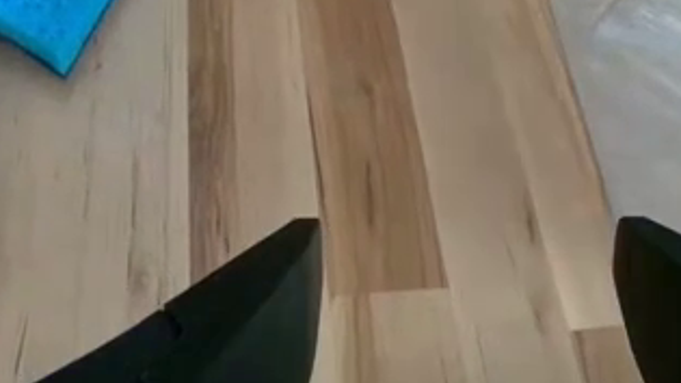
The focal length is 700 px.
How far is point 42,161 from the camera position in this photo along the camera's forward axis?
236 mm

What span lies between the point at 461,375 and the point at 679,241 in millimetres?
156

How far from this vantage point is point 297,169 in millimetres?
258

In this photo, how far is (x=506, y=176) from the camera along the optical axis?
0.920 feet

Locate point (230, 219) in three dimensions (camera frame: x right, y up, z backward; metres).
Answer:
(-0.036, -0.009, -0.243)

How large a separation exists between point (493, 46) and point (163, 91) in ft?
0.484

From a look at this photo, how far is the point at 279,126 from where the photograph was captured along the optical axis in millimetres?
265

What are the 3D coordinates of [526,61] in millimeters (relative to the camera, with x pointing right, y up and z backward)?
(86, 60, -313)

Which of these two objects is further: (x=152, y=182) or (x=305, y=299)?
(x=152, y=182)

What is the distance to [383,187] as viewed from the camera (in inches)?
10.37

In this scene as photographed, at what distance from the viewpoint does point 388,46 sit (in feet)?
0.973

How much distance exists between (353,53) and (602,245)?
128mm

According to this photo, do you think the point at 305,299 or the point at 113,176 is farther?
the point at 113,176

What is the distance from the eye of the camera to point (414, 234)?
0.257m

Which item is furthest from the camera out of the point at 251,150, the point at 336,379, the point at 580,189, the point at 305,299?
the point at 580,189

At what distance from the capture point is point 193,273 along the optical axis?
0.760ft

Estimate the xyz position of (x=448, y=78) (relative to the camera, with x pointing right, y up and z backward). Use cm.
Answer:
(4.7, 4.8, -29.7)

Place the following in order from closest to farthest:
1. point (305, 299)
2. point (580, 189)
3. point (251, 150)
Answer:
point (305, 299) < point (251, 150) < point (580, 189)

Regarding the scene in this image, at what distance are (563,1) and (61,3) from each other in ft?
0.734

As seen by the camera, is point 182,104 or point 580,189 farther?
point 580,189

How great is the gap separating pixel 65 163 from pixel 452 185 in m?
0.137

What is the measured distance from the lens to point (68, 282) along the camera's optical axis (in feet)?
0.725

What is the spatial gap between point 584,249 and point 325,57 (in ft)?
0.424
